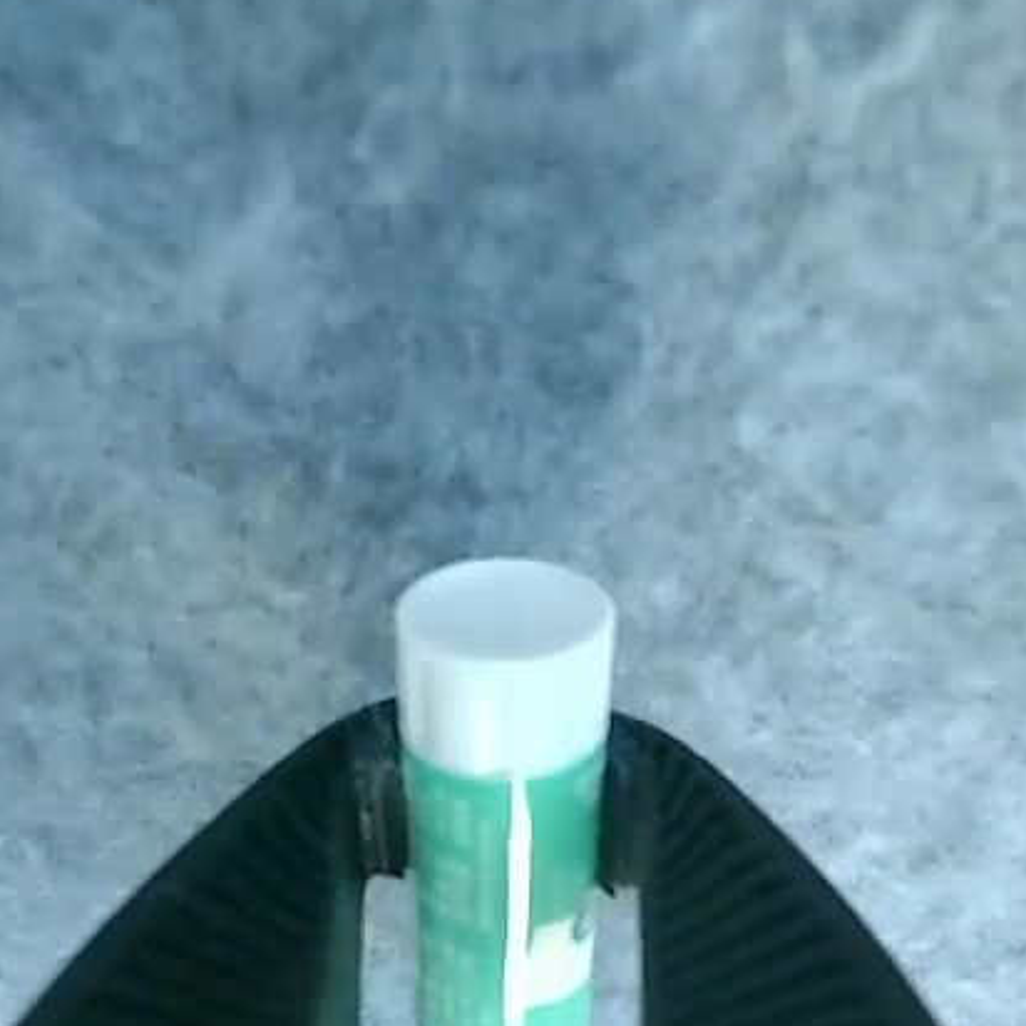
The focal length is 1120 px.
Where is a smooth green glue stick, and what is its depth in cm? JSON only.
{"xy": [503, 639], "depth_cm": 10.3}
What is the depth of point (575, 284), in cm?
11.1
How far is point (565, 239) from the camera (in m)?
0.108
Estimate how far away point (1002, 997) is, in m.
0.188
